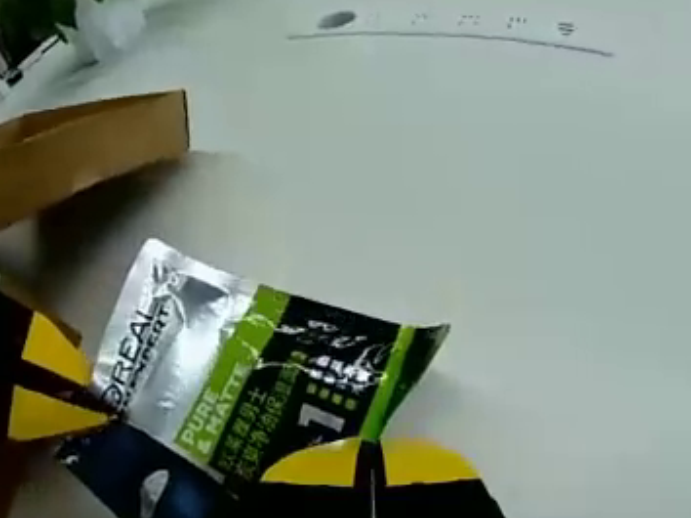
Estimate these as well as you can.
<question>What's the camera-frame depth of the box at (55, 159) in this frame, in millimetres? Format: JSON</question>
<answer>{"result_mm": 158}</answer>
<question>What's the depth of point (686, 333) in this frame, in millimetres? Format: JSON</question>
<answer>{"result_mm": 122}</answer>
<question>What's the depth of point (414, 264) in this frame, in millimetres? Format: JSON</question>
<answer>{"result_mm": 174}</answer>
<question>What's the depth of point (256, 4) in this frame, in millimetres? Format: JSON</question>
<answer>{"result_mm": 455}</answer>
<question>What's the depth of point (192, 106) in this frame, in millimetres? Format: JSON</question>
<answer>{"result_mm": 315}</answer>
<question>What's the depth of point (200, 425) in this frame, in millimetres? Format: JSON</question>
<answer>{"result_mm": 147}</answer>
